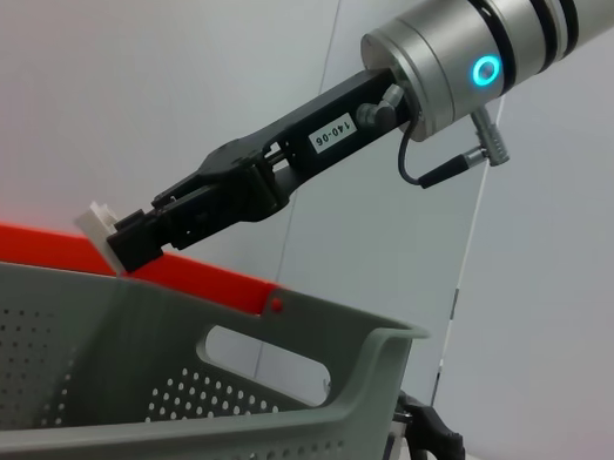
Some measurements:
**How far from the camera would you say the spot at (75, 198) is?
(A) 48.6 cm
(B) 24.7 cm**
A

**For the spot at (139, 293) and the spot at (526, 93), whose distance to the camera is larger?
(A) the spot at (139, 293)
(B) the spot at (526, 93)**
B

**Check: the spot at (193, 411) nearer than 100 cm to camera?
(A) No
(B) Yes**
B

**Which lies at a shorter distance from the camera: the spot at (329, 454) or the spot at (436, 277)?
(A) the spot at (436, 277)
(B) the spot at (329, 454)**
B

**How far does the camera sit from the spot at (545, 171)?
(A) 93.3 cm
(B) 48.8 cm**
A

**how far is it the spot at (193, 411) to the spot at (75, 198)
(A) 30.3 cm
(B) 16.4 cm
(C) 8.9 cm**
B

